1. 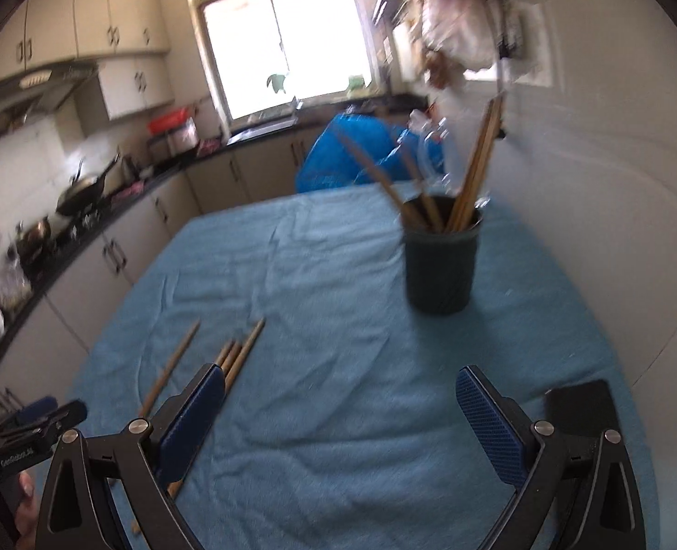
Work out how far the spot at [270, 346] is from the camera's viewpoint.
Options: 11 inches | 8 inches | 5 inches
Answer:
11 inches
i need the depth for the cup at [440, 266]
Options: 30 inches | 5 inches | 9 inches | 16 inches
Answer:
9 inches
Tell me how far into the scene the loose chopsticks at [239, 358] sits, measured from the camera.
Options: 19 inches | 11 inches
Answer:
11 inches
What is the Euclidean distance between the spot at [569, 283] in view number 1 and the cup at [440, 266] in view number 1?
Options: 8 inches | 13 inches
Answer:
8 inches
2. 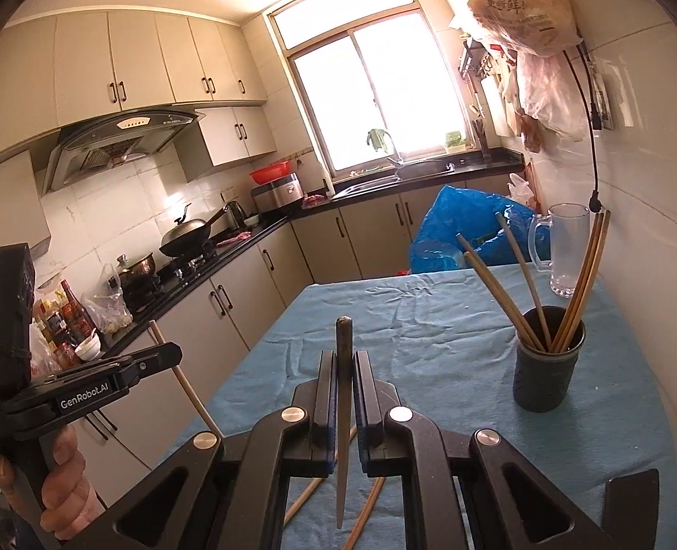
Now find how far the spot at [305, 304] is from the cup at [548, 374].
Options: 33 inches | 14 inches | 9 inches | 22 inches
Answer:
22 inches
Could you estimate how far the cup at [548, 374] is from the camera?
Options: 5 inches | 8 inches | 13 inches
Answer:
8 inches
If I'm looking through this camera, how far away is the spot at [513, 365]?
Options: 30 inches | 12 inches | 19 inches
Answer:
12 inches
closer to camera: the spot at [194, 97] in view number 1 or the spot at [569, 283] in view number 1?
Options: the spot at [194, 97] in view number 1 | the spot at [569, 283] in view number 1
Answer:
the spot at [569, 283] in view number 1
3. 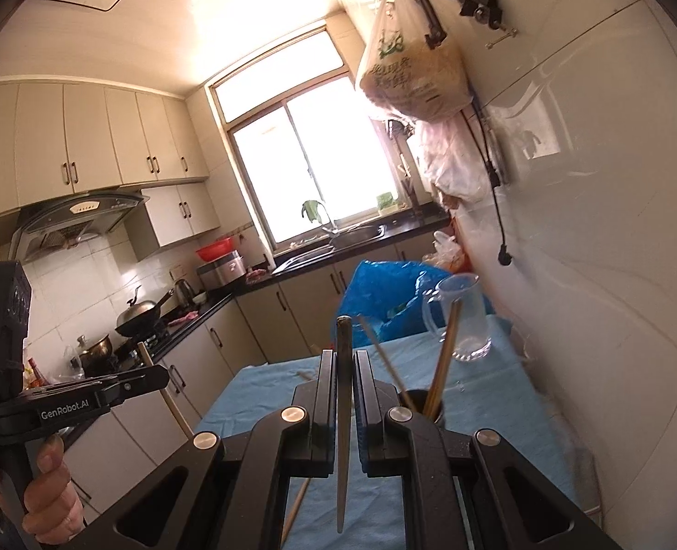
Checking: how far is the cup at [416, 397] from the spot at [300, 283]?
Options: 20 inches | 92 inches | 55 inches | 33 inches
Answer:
55 inches
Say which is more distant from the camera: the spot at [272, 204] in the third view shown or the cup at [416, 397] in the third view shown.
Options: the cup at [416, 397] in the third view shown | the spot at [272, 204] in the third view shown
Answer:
the spot at [272, 204] in the third view shown
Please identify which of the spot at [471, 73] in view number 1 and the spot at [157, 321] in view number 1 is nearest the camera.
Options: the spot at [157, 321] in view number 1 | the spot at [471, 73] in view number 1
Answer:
the spot at [157, 321] in view number 1
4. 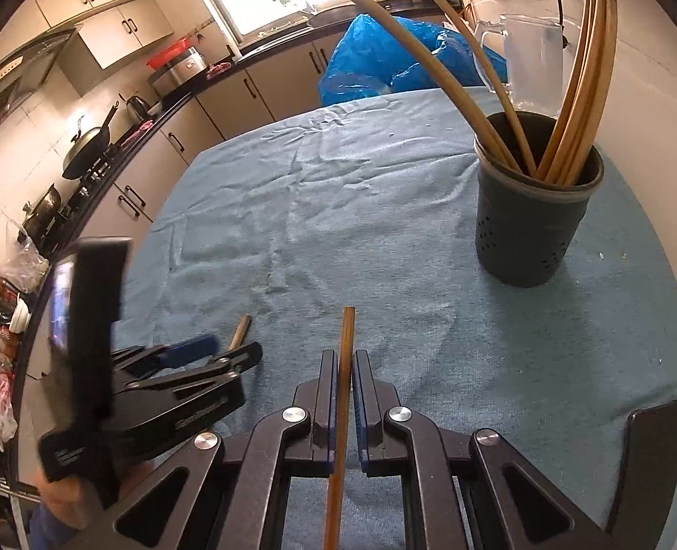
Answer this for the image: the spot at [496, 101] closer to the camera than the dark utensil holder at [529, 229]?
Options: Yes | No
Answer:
No
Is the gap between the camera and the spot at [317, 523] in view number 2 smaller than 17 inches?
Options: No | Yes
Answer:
Yes
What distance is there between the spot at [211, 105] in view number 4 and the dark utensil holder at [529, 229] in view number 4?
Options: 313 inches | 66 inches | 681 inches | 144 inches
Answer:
66 inches
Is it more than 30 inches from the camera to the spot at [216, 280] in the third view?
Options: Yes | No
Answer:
Yes
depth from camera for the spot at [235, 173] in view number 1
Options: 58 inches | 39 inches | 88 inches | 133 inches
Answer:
58 inches
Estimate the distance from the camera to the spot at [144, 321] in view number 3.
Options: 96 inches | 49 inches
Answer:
49 inches
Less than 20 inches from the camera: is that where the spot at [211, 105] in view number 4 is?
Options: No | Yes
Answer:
No
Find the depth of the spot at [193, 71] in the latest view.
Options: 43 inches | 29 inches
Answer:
43 inches
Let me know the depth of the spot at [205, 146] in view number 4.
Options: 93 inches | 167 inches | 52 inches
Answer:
52 inches
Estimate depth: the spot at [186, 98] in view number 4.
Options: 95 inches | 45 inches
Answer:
45 inches
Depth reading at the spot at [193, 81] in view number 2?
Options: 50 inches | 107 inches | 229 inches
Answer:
50 inches
